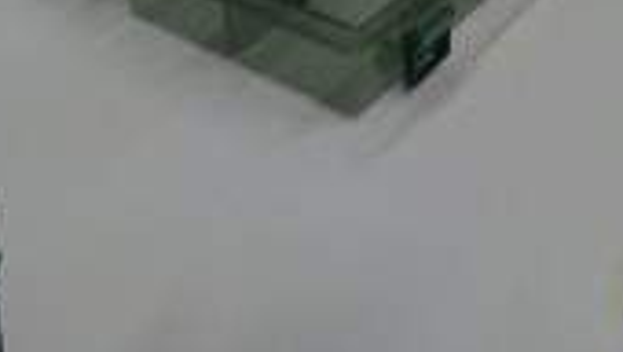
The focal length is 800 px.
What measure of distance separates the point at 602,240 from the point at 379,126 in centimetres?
9.1

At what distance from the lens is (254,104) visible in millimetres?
316

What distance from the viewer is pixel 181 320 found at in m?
0.250

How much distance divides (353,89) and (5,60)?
0.511ft

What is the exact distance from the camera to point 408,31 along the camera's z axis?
0.968ft

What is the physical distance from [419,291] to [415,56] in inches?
3.73

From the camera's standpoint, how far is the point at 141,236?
27.3cm

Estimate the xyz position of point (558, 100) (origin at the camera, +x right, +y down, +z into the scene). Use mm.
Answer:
(97, -29, 311)

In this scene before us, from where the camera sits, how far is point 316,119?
309mm

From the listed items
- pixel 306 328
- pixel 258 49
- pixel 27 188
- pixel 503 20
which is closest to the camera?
pixel 306 328

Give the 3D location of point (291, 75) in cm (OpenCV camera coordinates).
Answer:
(-0.8, -3.9, 31.3)

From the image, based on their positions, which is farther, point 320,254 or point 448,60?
point 448,60

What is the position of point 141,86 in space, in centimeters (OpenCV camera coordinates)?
(-7.0, -3.7, 32.7)

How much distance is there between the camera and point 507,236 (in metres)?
0.266

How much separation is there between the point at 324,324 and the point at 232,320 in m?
0.029

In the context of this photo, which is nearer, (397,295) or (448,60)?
(397,295)

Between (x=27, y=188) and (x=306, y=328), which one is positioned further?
(x=27, y=188)

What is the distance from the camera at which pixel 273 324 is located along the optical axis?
24.7 cm

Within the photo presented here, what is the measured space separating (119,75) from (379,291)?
15.1cm

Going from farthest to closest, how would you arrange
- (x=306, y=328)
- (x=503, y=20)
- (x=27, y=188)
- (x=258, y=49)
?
(x=503, y=20) > (x=258, y=49) > (x=27, y=188) > (x=306, y=328)

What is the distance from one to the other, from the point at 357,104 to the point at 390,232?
0.187 feet

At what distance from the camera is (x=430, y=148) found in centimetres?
29.6

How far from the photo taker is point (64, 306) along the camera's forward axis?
0.255 metres
